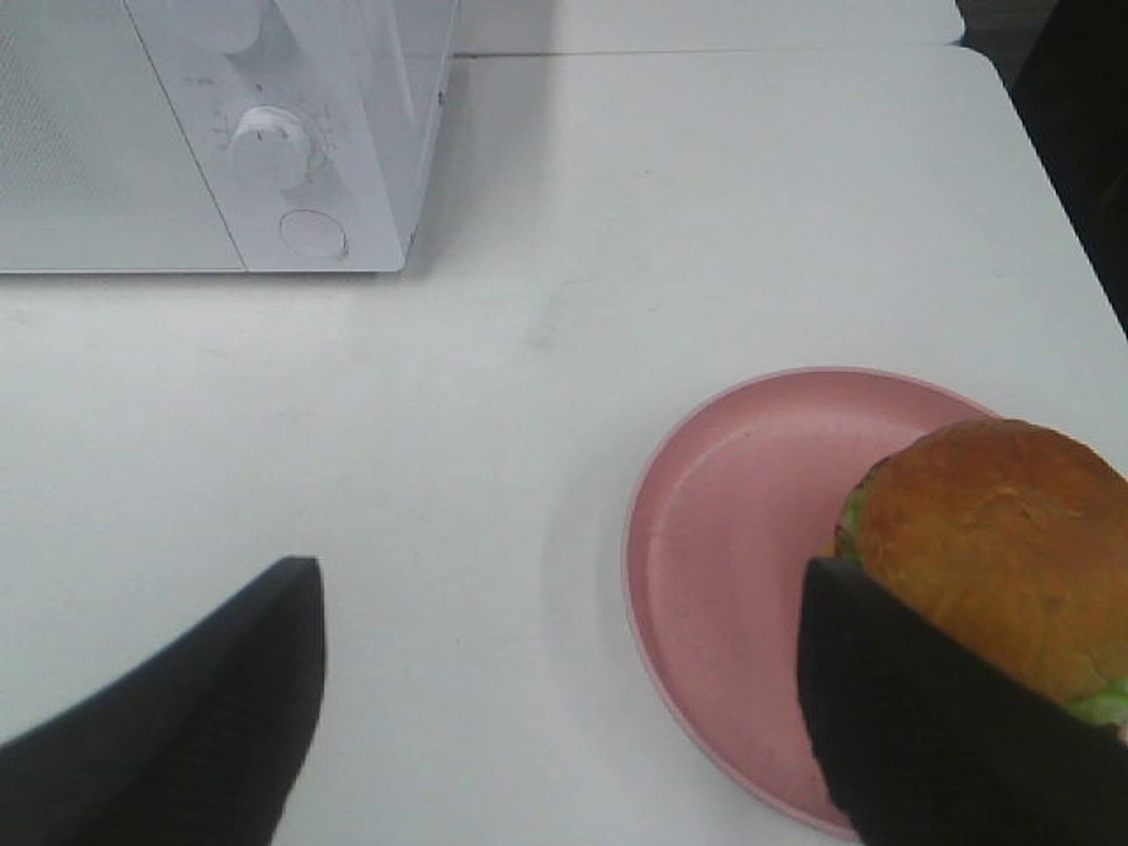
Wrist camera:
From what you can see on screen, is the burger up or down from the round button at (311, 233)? Down
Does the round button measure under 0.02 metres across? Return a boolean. False
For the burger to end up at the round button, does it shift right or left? Left
